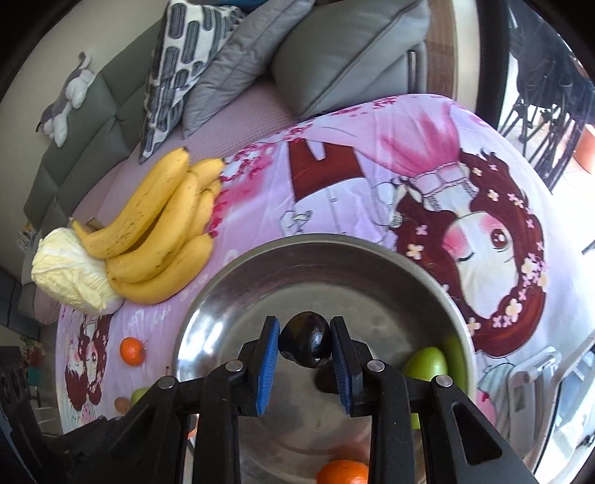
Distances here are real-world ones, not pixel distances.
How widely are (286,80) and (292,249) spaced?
1.100 ft

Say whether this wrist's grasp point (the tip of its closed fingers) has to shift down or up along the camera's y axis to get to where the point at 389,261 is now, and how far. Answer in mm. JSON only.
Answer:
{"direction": "up", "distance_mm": 37}

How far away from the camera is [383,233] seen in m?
0.187

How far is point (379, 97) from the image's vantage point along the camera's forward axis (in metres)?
0.297

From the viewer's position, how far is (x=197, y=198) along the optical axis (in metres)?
0.221

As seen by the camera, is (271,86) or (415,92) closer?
(415,92)

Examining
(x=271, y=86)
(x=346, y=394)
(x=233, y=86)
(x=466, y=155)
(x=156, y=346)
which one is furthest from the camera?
(x=271, y=86)

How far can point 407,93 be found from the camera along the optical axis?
29.3 cm

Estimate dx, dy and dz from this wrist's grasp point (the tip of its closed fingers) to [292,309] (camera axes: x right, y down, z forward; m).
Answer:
(-0.009, 0.003, 0.060)

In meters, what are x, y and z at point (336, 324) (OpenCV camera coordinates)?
(0.017, 0.031, 0.110)

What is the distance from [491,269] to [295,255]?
0.165 meters

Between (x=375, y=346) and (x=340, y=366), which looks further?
(x=375, y=346)

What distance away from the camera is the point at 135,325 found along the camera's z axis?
24.3cm

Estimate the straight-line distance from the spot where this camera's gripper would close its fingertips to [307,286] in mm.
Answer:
63

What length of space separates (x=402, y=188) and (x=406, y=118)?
0.128 meters

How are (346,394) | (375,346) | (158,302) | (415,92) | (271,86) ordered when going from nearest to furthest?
(346,394) → (375,346) → (158,302) → (415,92) → (271,86)

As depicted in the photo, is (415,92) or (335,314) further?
(415,92)

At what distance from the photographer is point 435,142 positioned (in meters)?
0.204

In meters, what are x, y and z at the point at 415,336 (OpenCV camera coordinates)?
(0.083, 0.054, 0.146)

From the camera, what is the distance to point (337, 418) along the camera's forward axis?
144 mm

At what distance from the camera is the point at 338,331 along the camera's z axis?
10.5 centimetres

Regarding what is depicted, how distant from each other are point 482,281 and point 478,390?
85 mm

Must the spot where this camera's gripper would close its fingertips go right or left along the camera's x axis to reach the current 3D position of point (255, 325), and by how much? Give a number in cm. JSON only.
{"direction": "left", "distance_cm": 4.2}

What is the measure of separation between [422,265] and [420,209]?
0.056 m

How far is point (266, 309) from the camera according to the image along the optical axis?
19.5 cm

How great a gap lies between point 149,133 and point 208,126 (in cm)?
16.5

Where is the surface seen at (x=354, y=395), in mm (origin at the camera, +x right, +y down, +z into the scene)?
(19, 47, 70)
